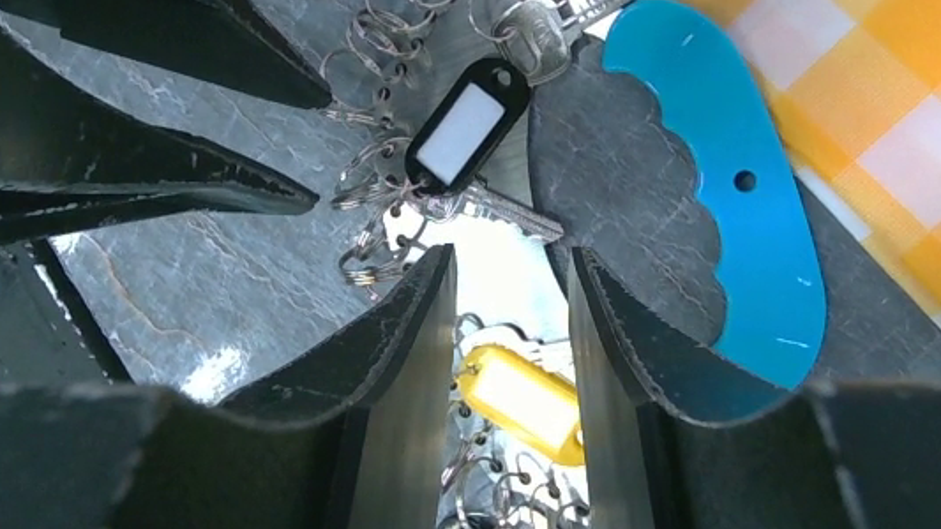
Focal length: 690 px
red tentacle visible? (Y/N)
N
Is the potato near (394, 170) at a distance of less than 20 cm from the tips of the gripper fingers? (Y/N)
I'd need a view that shows the potato, and this one doesn't.
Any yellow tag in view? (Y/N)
Y
